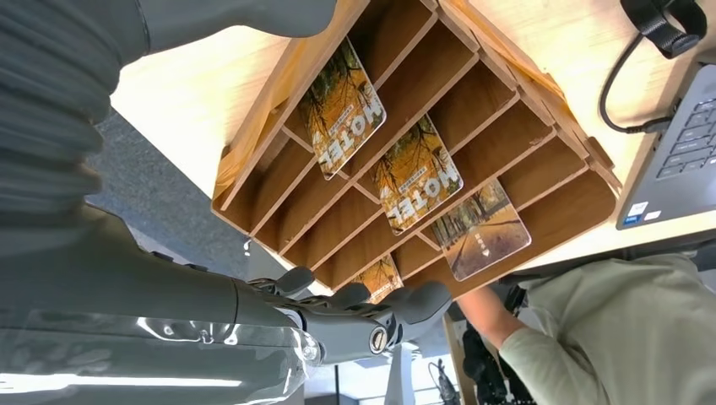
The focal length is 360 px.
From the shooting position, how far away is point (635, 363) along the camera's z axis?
60.7cm

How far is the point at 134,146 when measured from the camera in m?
1.338

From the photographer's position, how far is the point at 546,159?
0.629 feet

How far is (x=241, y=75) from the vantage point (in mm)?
256

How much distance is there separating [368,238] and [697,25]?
0.786 feet

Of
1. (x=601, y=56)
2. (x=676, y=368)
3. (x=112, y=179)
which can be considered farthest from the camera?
(x=112, y=179)

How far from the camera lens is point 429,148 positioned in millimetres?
195

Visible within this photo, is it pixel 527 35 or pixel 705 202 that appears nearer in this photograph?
pixel 527 35

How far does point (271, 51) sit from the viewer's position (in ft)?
0.803

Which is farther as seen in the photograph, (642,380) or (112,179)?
(112,179)

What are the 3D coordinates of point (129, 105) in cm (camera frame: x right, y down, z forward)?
(-16.7, -7.4, 26.5)

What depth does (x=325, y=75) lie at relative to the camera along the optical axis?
203 mm

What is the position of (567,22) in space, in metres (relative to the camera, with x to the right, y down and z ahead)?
(0.142, -0.124, 0.242)

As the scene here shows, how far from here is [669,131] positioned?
1.026 feet

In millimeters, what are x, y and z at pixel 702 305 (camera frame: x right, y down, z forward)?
(606, 174, 633)

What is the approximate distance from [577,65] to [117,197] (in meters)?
1.746

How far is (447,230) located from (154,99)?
22.8 centimetres

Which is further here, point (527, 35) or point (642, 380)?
point (642, 380)

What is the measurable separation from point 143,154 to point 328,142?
1430 mm

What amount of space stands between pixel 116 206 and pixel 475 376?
1834mm

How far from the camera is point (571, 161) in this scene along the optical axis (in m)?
0.180

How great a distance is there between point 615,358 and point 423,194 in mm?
655

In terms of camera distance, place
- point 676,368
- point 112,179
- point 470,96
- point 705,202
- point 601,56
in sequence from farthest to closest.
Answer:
1. point 112,179
2. point 676,368
3. point 705,202
4. point 601,56
5. point 470,96
